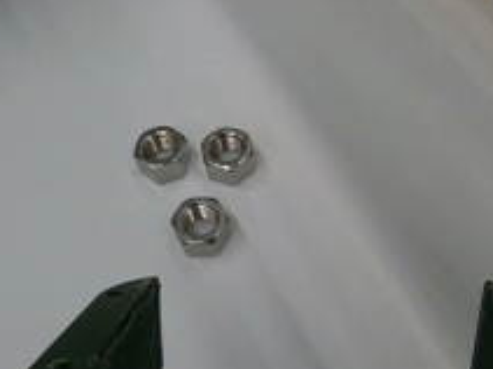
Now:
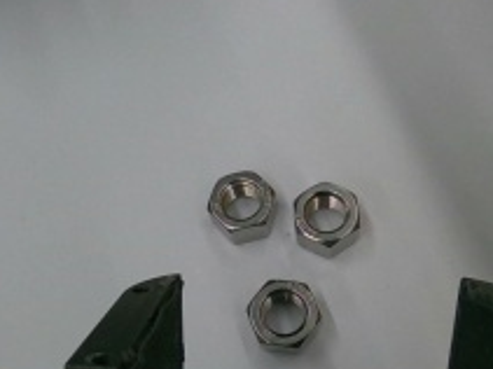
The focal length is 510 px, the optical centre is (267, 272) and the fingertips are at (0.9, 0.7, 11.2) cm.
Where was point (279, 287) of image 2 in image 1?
[195, 201]
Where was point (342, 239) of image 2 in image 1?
[241, 164]
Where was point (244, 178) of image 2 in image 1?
[160, 133]
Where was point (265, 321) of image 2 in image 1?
[185, 227]
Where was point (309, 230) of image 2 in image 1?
[214, 160]
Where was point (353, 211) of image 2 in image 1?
[247, 143]
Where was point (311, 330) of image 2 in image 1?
[224, 229]
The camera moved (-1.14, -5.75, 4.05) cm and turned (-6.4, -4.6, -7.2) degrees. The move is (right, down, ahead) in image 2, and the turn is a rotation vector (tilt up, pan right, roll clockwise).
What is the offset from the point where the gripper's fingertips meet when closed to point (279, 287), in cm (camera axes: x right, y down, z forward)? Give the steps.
In image 1: (195, 201)
Lens distortion: small
Corrected for the turn = (195, 201) rotated by (6.4, 4.6, 7.2) degrees = (248, 137)
Disparity in y = 137 - 287 = -150 px
Pixels from centre = 137 - 272 = -135 px
Depth = (focal length · move down - pixels from centre · move ahead) / disparity = (510 · (-5.75) - (-135) · 4.05) / (-150) = (-2932.5 - (-546.75)) / (-150) = -2385.75 / (-150) = 15.9 cm
Right of the camera = (x - centre x) · depth / focal length = (279 - 267) · 15.9 / 510 = 0.4 cm
Down from the camera = (y - centre y) · depth / focal length = (287 - 272) · 15.9 / 510 = 0.5 cm
Offset = (right, down, depth) - fingertips = (0.4, 0.5, 15.9) - (0.9, 0.7, 11.2) = (-0.5, -0.2, 4.7) cm
Would the fingertips close on that exact spot? no
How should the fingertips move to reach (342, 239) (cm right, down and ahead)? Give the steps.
In image 1: (241, 164)
Lens distortion: small
Corrected for the turn = (241, 164) rotated by (6.4, 4.6, 7.2) degrees = (300, 103)
Disparity in y = 103 - 239 = -136 px
Pixels from centre = 103 - 272 = -169 px
Depth = (focal length · move down - pixels from centre · move ahead) / disparity = (510 · (-5.75) - (-169) · 4.05) / (-136) = (-2932.5 - (-684.45)) / (-136) = -2248.05 / (-136) = 16.5 cm
Right of the camera = (x - centre x) · depth / focal length = (342 - 267) · 16.5 / 510 = 2.4 cm
Down from the camera = (y - centre y) · depth / focal length = (239 - 272) · 16.5 / 510 = -1.1 cm
Offset = (right, down, depth) - fingertips = (2.4, -1.1, 16.5) - (0.9, 0.7, 11.2) = (1.5, -1.8, 5.3) cm
Would the fingertips close on that exact spot? no
